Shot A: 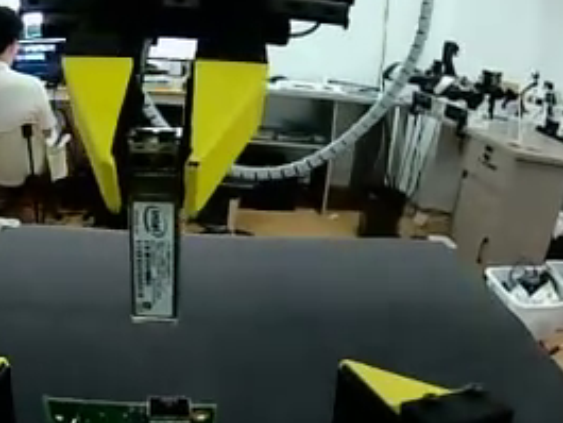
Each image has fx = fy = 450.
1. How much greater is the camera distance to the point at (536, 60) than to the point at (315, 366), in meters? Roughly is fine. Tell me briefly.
Estimated 2.5 meters.
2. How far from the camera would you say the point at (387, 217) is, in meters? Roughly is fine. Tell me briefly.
Close to 2.4 meters.
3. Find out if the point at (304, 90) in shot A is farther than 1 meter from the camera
yes
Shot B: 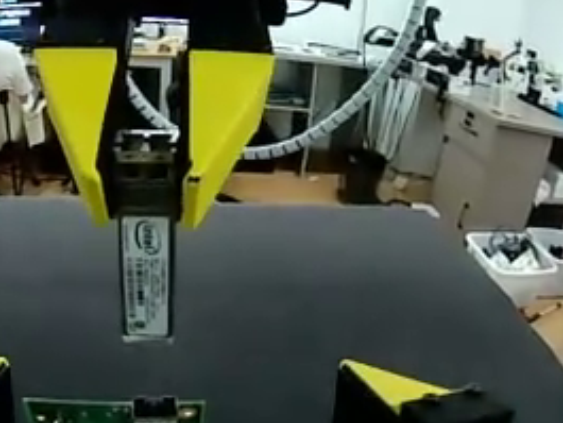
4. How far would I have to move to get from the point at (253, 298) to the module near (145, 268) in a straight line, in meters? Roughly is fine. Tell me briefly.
About 0.3 meters, straight-line.
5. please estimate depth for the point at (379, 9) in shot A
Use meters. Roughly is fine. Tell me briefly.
About 2.8 meters.
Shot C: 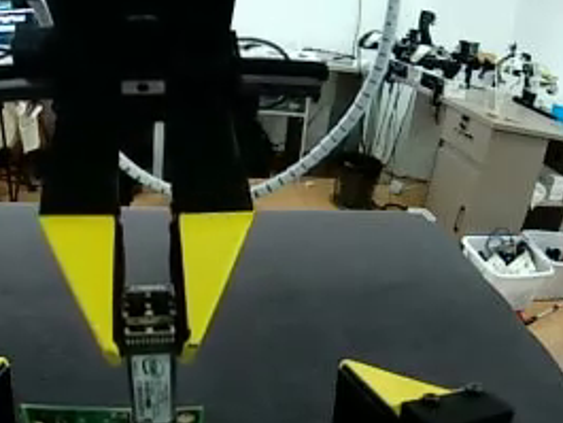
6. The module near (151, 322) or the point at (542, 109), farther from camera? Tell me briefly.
Looks like the point at (542, 109).
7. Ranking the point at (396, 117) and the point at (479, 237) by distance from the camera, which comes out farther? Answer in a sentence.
That's the point at (396, 117).
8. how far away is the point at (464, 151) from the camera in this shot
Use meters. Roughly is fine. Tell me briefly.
Roughly 1.9 meters from the viewpoint.
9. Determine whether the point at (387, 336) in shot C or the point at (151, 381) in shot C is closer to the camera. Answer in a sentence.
I'd say the point at (151, 381) in shot C.
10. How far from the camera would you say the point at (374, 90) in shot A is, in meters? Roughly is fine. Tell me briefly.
Roughly 2.7 meters from the viewpoint.
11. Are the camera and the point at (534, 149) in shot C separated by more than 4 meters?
no
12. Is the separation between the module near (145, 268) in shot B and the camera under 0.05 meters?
no
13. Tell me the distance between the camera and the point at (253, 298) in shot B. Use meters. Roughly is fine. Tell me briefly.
0.4 meters, roughly.
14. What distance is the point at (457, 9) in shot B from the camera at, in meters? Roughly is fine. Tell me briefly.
Roughly 2.8 meters.
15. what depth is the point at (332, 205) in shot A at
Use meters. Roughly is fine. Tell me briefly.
Approximately 3.0 meters.
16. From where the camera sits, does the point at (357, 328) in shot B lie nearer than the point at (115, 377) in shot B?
no
